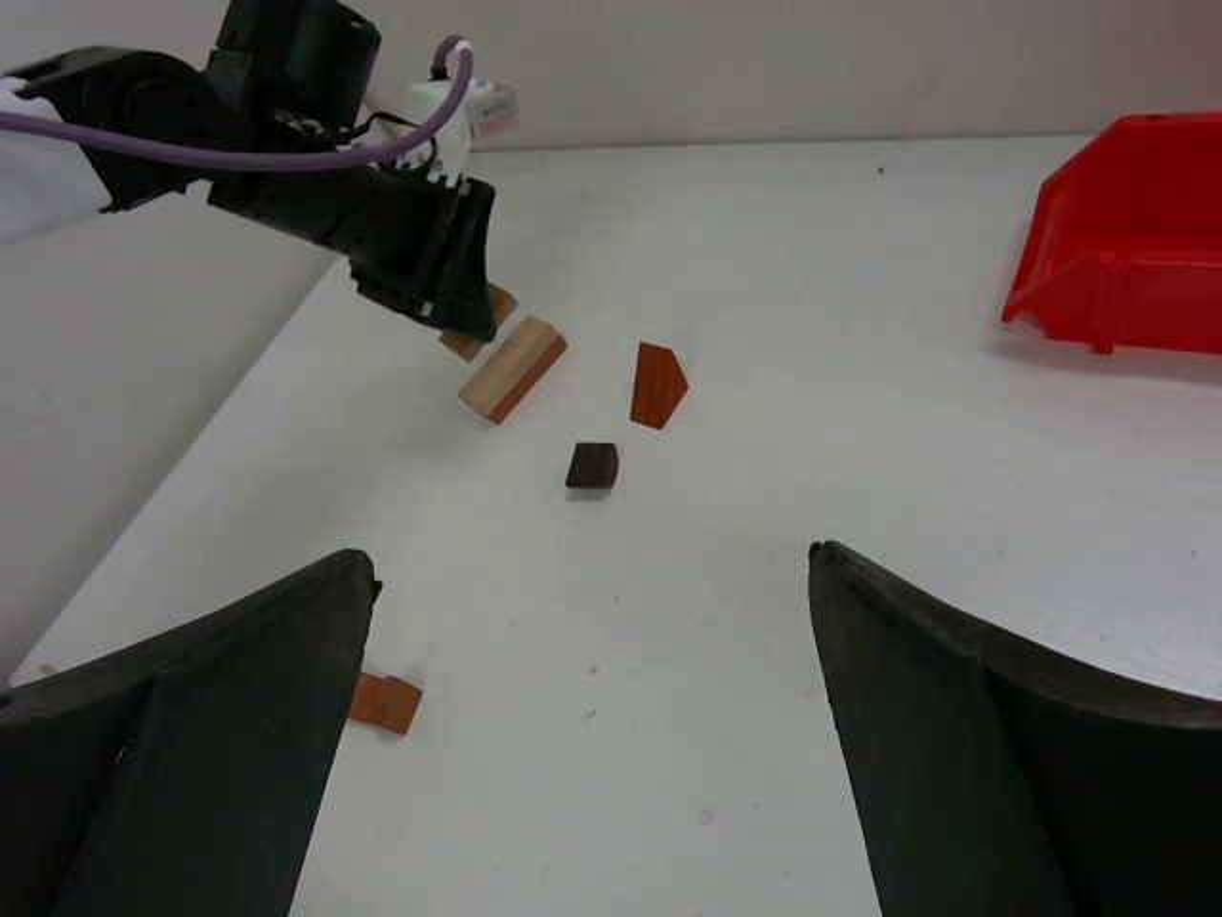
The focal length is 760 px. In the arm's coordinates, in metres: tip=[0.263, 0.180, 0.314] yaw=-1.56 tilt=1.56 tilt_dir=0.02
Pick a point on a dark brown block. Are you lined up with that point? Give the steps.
Dark brown block: at (596, 459)
Going straight down, the gripper lands at: (829, 860)
Error right in the picture ≈ -0.109 m
Error up in the picture ≈ 0.256 m
Picture right, in the arm's axes = (cos(yaw), sin(yaw)) = (cos(-1.56), sin(-1.56)) = (0.011, -1.000)
Picture up, in the arm's axes = (-sin(yaw), cos(yaw)) = (1.000, 0.011)
Move = error right × picture right + error up × picture up = -0.109 × (0.011, -1.000) + 0.256 × (1.000, 0.011) = (0.255, 0.112) m
Goal = tip + move = (0.263, 0.180) + (0.255, 0.112) = (0.518, 0.292) m
Length of the move = √(0.255² + 0.112²) = 0.279 m
Lined up (within 0.02 m)? 0.279 ≥ 0.02, so no
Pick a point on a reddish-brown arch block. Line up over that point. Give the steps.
Reddish-brown arch block: at (659, 390)
Going straight down, the gripper lands at: (829, 860)
Error right in the picture ≈ -0.059 m
Error up in the picture ≈ 0.300 m
Picture right, in the arm's axes = (cos(yaw), sin(yaw)) = (cos(-1.56), sin(-1.56)) = (0.011, -1.000)
Picture up, in the arm's axes = (-sin(yaw), cos(yaw)) = (1.000, 0.011)
Move = error right × picture right + error up × picture up = -0.059 × (0.011, -1.000) + 0.300 × (1.000, 0.011) = (0.299, 0.062) m
Goal = tip + move = (0.263, 0.180) + (0.299, 0.062) = (0.562, 0.242) m
Length of the move = √(0.299² + 0.062²) = 0.305 m
Lined up already (within 0.02 m)? 0.305 ≥ 0.02, so no
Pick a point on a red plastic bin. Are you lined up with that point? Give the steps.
Red plastic bin: at (1121, 256)
Going straight down, the gripper lands at: (829, 860)
Error right in the picture ≈ 0.212 m
Error up in the picture ≈ 0.248 m
Picture right, in the arm's axes = (cos(yaw), sin(yaw)) = (cos(-1.56), sin(-1.56)) = (0.011, -1.000)
Picture up, in the arm's axes = (-sin(yaw), cos(yaw)) = (1.000, 0.011)
Move = error right × picture right + error up × picture up = 0.212 × (0.011, -1.000) + 0.248 × (1.000, 0.011) = (0.250, -0.209) m
Goal = tip + move = (0.263, 0.180) + (0.250, -0.209) = (0.513, -0.029) m
Length of the move = √(0.250² + (-0.209)²) = 0.326 m
Lined up (within 0.02 m)? 0.326 ≥ 0.02, so no
